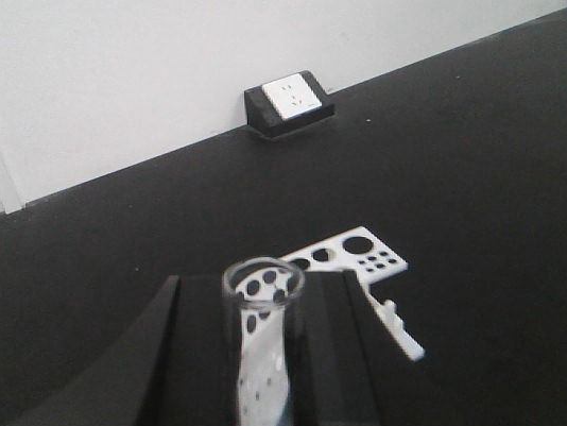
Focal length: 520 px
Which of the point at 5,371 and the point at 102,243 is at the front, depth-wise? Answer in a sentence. The nearer one is the point at 5,371.
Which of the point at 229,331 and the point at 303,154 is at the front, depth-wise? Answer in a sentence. The nearer one is the point at 229,331.
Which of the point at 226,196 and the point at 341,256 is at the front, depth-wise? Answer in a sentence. The nearer one is the point at 341,256.
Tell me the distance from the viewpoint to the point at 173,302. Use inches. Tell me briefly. About 4.3 inches.
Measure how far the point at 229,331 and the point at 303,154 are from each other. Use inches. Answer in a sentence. They're about 30.5 inches apart.
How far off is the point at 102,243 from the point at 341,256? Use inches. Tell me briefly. Close to 14.3 inches.
